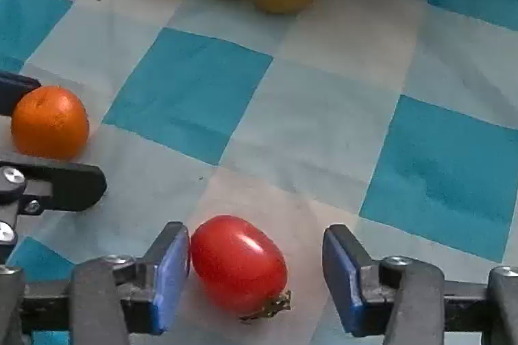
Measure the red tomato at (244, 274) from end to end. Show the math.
True span ≈ 2.9 cm
Edge pixels: (205, 222), (267, 306)
Span in the image = √((267 - 205)² + (306 - 222)²) = 104 px
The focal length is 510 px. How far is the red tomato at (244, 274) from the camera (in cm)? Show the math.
Depth = focal length × true span / span in the image = 510 × 2.9 / 104 = 14.2 cm
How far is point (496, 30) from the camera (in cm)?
21.8
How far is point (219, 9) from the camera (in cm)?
23.8
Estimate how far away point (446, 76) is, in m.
0.207
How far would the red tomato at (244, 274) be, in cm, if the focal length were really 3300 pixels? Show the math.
Depth = focal length × true span / span in the image = 3300 × 2.9 / 104 = 92.0 cm
